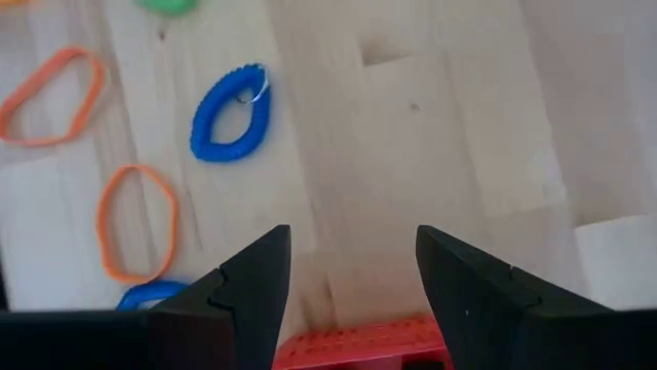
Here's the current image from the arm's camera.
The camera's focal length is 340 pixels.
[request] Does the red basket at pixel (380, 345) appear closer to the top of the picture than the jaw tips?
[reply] no
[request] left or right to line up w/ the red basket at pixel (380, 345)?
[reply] right
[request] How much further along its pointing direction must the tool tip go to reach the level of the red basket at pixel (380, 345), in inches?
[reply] about 0.6 inches
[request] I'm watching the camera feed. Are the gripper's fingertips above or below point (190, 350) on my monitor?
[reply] above
